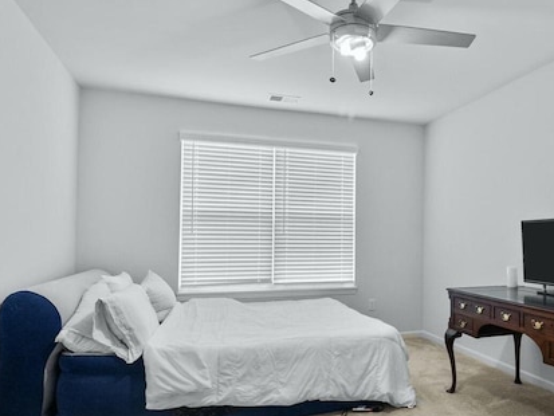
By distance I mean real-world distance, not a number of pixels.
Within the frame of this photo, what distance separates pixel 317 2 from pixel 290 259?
9.26ft

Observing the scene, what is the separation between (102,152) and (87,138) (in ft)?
0.57

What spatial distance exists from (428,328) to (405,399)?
2.25 metres

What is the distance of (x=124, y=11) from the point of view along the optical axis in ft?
9.66

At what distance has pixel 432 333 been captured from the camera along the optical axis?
475cm

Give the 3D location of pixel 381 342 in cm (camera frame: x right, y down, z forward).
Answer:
(71, 91, 279)

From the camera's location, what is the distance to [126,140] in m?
4.55

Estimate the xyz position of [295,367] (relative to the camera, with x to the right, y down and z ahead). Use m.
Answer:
(0.13, 1.02, 2.70)

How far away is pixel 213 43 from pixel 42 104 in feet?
4.27

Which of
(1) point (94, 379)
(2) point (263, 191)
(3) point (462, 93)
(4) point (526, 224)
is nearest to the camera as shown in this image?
(1) point (94, 379)

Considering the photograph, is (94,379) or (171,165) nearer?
(94,379)

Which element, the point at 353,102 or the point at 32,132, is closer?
the point at 32,132

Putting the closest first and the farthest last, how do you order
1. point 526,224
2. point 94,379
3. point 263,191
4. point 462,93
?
1. point 94,379
2. point 526,224
3. point 462,93
4. point 263,191

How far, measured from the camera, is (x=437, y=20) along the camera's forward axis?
2.77m

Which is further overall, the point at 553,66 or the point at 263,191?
the point at 263,191

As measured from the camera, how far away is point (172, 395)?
2.53 meters

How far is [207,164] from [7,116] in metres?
2.11

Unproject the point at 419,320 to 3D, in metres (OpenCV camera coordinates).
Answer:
(1.74, 1.37, 5.01)

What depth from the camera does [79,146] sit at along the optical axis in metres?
4.45

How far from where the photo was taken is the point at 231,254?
4.68m

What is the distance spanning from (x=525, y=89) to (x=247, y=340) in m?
3.09

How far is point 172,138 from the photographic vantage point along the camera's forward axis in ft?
15.2

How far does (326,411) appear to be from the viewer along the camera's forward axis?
2782 mm
